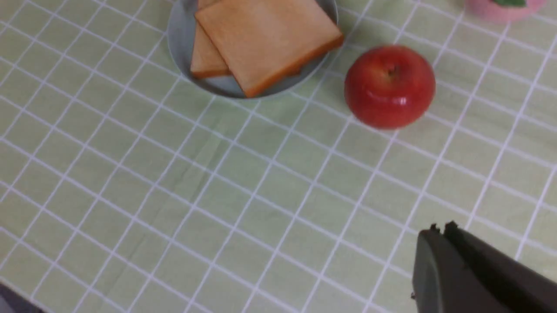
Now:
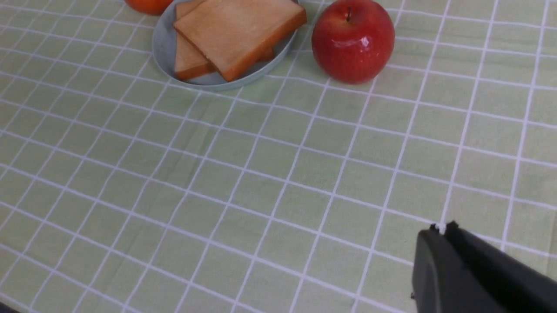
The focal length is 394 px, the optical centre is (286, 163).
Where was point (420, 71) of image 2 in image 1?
[449, 125]
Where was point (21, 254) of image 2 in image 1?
[20, 239]
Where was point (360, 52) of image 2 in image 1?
[396, 110]
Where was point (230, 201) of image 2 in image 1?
[237, 226]
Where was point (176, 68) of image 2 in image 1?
[193, 67]
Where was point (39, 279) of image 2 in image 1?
[38, 271]
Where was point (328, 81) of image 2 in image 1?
[352, 114]
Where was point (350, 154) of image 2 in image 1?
[363, 200]
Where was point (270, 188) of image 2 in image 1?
[278, 220]
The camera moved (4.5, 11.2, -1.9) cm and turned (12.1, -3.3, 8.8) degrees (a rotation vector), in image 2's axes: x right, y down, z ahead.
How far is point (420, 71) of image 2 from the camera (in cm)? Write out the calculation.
In image 1: (449, 125)
Lens distortion: small
Without the rotation = (449, 125) rotated by (-12.1, 3.3, -8.8) degrees = (474, 181)
Disparity in y = 181 - 71 = 110 px
Pixels from centre = 181 - 163 = 18 px
Depth = (focal length × move down - pixels from centre × move ahead) / disparity = (394 × 11.2 - 18 × (-1.9)) / 110 = (4412.8 - (-34.2)) / 110 = 4447 / 110 = 40.4 cm
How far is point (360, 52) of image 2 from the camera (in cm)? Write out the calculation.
In image 1: (396, 110)
Lens distortion: small
Without the rotation = (396, 110) rotated by (-12.1, 3.3, -8.8) degrees = (416, 175)
Disparity in y = 175 - 52 = 123 px
Pixels from centre = 175 - 163 = 12 px
Depth = (focal length × move down - pixels from centre × move ahead) / disparity = (394 × 11.2 - 12 × (-1.9)) / 123 = (4412.8 - (-22.8)) / 123 = 4435.6 / 123 = 36.1 cm
